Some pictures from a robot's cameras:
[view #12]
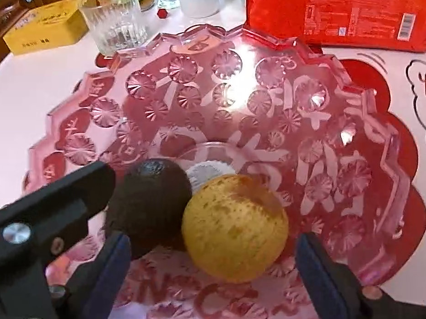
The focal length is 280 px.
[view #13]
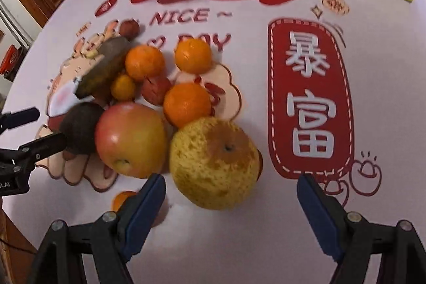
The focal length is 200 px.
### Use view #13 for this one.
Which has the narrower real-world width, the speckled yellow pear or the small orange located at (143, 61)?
the small orange

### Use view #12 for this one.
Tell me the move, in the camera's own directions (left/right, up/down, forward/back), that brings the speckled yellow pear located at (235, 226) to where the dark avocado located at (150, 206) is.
5.3 cm to the left / 0.6 cm up / 2.9 cm forward

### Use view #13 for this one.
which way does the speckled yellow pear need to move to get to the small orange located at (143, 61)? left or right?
left

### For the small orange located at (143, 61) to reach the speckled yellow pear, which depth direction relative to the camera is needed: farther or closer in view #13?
closer

